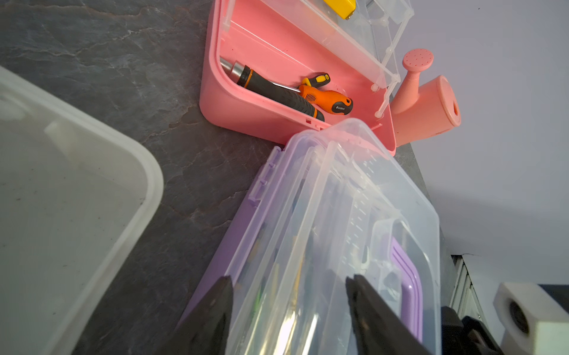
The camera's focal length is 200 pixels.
Which way should the end effector shift to line up with the white toolbox @ (77,200), left or right?
A: left
B: right
Answer:
A
what is distance of the white toolbox @ (77,200) to the camera
A: 279mm
B: 134mm
Answer:
B
Which horizontal and vertical shift centers the end effector on the pink toolbox @ (246,117)?
A: 36mm to the right / 49mm up
B: 36mm to the left / 49mm up
C: 36mm to the right / 49mm down
D: 36mm to the left / 49mm down
Answer:
B
Is the pink toolbox @ (246,117) beyond where the jaws end up after a 300mm advance along their pointing direction?
A: No
B: Yes
Answer:
A
